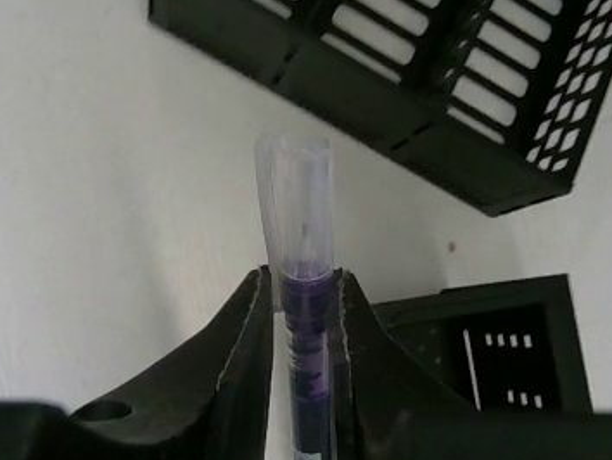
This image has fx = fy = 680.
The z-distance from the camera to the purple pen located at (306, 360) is 14.3 cm.
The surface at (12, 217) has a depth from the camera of 37.7 cm.
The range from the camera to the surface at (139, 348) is 38.3 cm.
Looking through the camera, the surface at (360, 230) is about 42.2 cm away.
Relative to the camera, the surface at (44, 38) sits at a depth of 39.4 cm.
